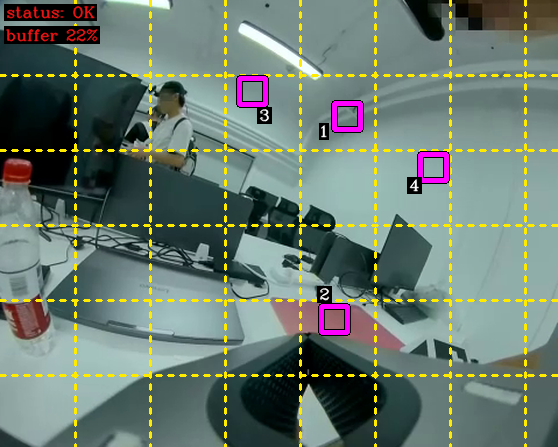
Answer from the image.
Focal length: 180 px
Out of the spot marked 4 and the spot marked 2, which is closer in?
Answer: The spot marked 2
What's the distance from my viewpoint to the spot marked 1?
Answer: Approx. 2.54 meters
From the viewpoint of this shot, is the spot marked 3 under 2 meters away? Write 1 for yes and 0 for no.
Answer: 0
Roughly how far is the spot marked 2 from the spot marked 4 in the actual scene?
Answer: Approx. 1.82 meters
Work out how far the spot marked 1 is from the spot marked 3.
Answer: Approx. 1.87 meters
